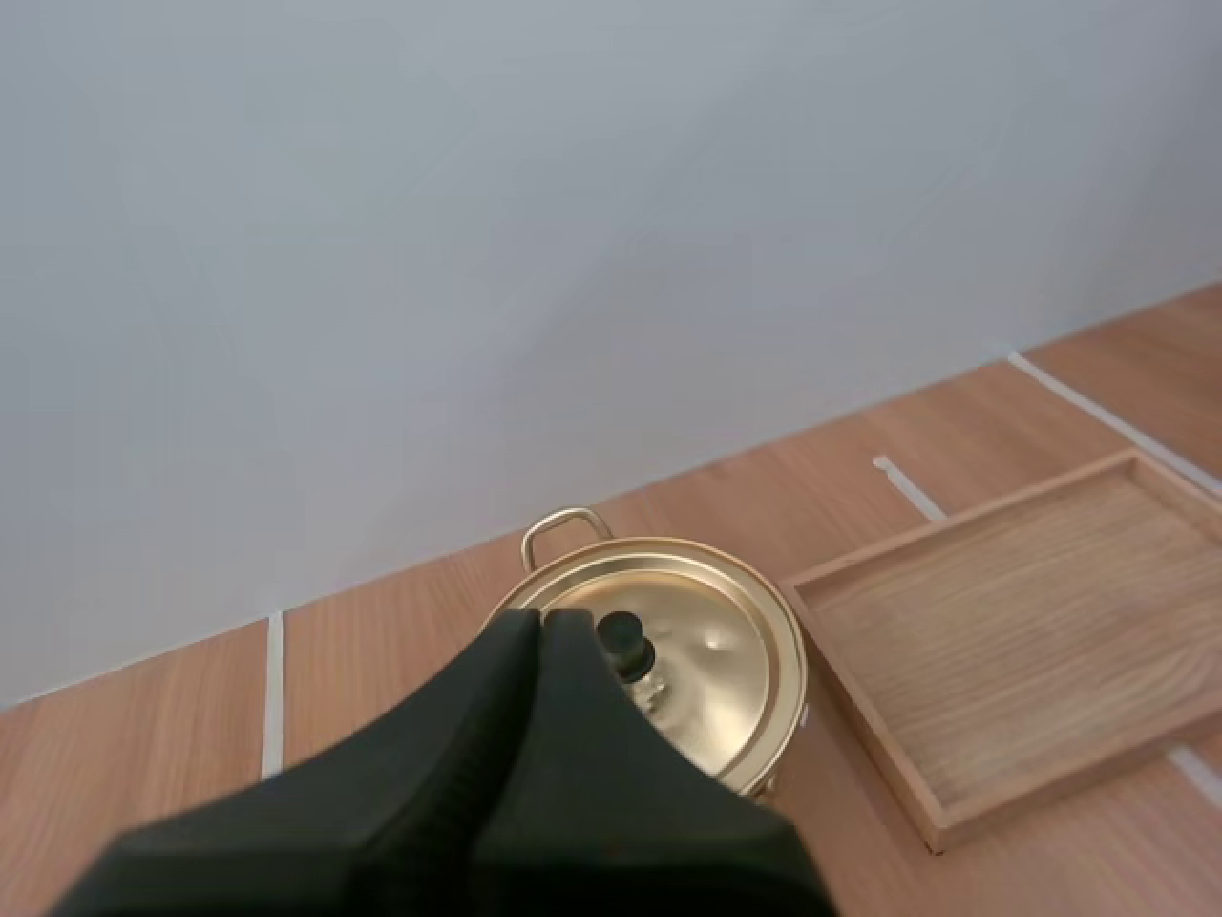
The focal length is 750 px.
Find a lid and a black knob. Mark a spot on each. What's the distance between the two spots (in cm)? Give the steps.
Lid: pixel (701, 640), depth ≈ 36.8 cm
Black knob: pixel (621, 631), depth ≈ 34.5 cm
Gap in the image plane ≈ 4.1 cm
Depth gap = 36.8 - 34.5 = 2.3 cm
Total distance = sqrt(gap in the image plane^2 + depth gap^2) = sqrt(4.1^2 + 2.3^2) = 4.7 cm
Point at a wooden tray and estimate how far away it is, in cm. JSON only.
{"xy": [1020, 648], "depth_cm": 40.3}
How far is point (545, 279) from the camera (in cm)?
44.9
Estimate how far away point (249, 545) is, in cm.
49.1
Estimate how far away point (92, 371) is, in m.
0.397
